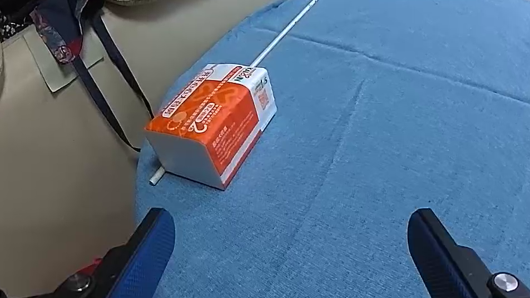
the cardboard box at (204,134) width, estimated (cm)	9.9
true length of the cardboard box at (204,134) (cm)	14.3
measured depth of the blue cloth (cm)	36.7
closest between the cardboard box at (204,134) and the long thin white stick at (157,175)	cardboard box
